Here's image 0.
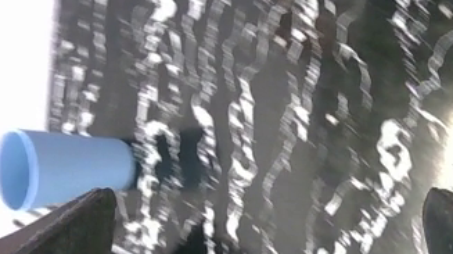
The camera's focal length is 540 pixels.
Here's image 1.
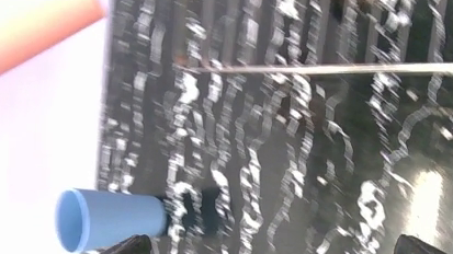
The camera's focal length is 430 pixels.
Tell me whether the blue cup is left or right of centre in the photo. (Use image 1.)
left
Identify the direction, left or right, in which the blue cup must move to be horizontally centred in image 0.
right
